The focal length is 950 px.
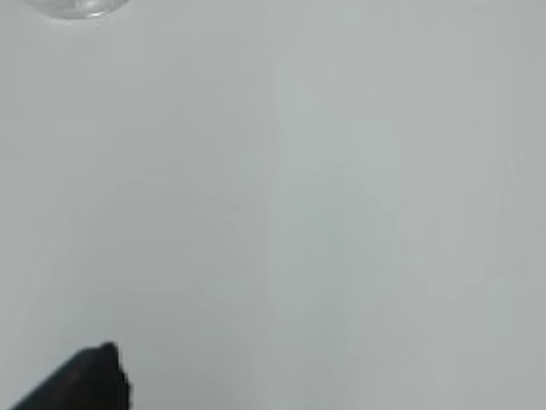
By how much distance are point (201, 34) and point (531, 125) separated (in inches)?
6.48

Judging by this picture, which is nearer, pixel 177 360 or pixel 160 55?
pixel 177 360

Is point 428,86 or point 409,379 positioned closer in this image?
point 409,379

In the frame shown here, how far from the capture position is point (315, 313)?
0.377 m

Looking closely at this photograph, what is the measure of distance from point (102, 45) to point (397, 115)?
0.479ft

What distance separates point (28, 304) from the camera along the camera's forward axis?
15.24 inches

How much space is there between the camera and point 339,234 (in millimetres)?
399

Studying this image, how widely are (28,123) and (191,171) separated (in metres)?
0.079

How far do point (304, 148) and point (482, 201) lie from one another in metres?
0.083

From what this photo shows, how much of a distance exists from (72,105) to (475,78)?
18.6cm

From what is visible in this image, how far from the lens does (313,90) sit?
0.445 m

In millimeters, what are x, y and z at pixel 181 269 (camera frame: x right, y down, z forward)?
(-37, 26, 393)

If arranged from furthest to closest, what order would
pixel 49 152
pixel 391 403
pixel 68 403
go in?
pixel 49 152 → pixel 391 403 → pixel 68 403

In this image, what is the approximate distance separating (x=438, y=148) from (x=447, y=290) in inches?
2.87

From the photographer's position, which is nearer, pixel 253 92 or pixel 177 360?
pixel 177 360

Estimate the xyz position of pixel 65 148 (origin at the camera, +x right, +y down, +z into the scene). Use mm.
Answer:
(-91, -25, 431)

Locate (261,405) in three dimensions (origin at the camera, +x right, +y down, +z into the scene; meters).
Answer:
(-0.004, 0.075, 0.357)

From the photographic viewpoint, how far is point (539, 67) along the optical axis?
1.468 feet

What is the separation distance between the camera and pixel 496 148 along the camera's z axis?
42.0 centimetres

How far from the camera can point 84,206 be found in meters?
0.413

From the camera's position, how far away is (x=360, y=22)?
0.469 metres

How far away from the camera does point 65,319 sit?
0.382 metres

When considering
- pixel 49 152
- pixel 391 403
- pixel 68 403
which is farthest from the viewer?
pixel 49 152
